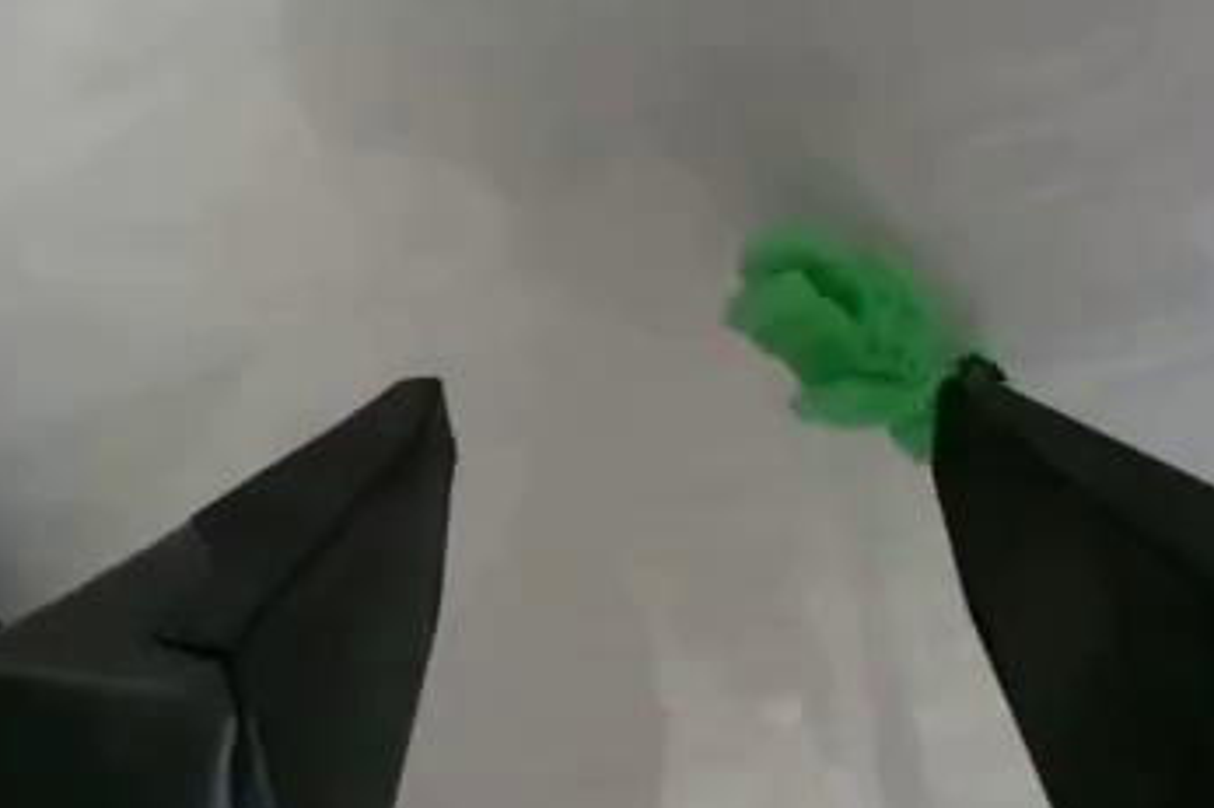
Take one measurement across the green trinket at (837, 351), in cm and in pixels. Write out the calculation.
True size ≈ 2.0 cm
Edges: (810, 421), (877, 252)
Size in pixels = √((877 - 810)² + (421 - 252)²) = 182 px
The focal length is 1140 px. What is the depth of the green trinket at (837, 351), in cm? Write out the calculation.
Depth = focal length · true size / size in pixels = 1140 · 2.0 / 182 = 12.5 cm
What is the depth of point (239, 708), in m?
0.06
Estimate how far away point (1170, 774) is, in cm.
7.1
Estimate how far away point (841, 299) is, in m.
0.12
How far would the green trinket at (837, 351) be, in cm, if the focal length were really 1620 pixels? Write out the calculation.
Depth = focal length · true size / size in pixels = 1620 · 2.0 / 182 = 17.8 cm
